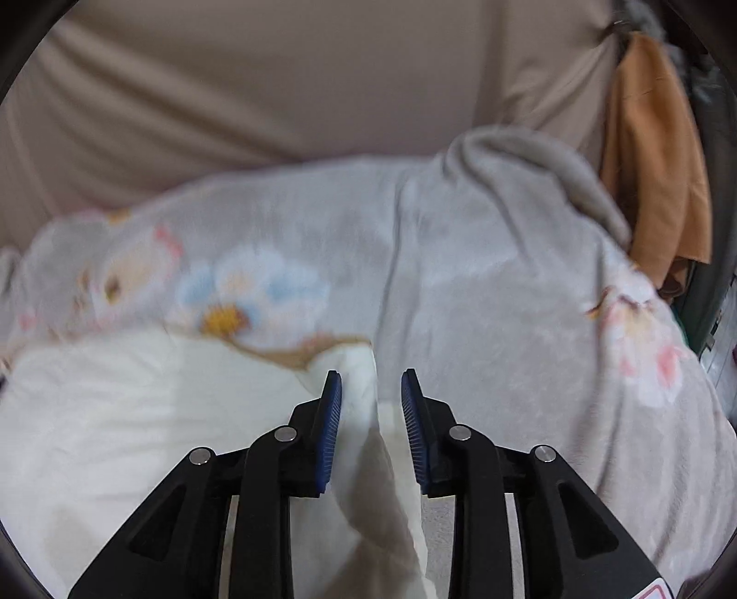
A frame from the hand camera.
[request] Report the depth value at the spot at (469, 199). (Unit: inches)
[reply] 13.5 in
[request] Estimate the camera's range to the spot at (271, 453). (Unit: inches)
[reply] 2.5 in
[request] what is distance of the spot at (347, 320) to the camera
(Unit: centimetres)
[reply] 23.7 cm
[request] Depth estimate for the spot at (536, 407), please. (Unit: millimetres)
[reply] 179 mm
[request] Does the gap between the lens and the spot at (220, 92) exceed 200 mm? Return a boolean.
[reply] true
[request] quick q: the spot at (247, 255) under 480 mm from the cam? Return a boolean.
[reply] true
